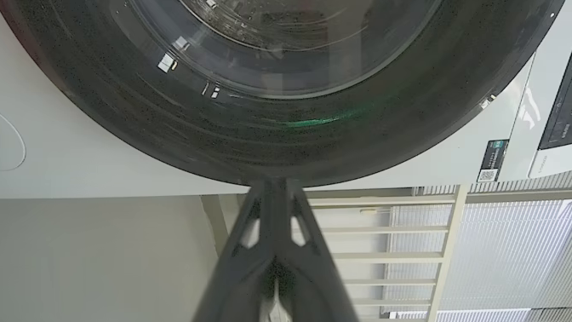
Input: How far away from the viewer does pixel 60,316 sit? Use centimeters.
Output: 77 centimeters
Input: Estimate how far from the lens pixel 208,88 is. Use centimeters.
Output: 42 centimeters
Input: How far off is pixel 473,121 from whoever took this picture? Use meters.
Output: 0.46 meters
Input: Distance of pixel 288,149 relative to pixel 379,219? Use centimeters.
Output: 165 centimeters
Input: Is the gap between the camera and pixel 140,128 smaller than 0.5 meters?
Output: Yes
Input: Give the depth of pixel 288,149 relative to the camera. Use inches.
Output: 17 inches
